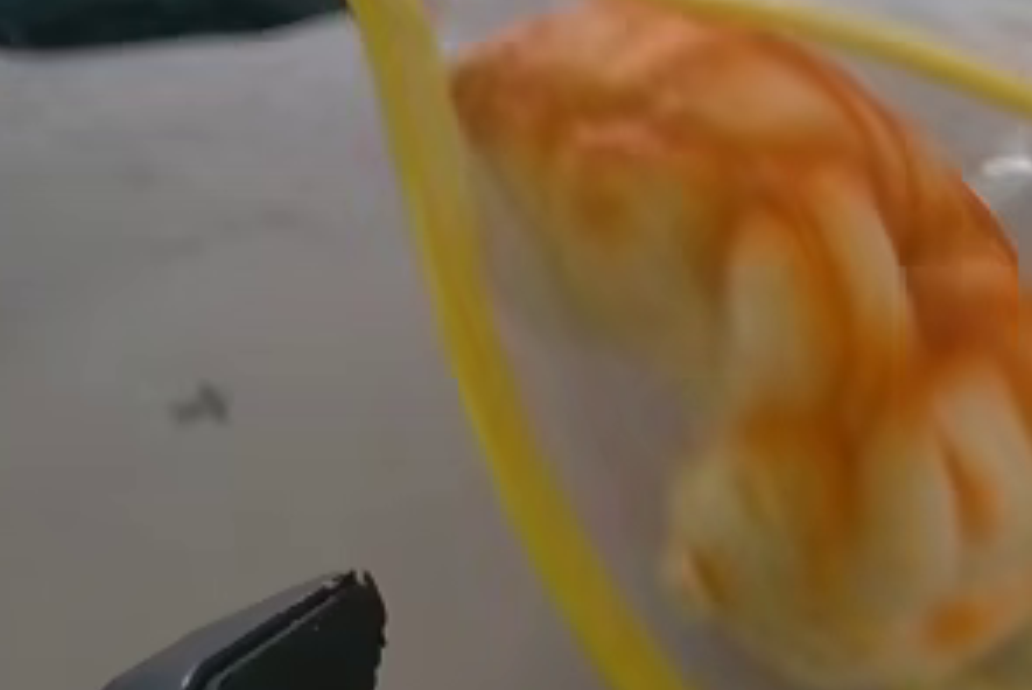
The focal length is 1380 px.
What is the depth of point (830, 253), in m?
0.14
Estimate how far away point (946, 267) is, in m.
0.14
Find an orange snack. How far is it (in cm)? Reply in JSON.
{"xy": [886, 488], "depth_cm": 13.7}
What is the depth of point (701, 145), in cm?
13.8
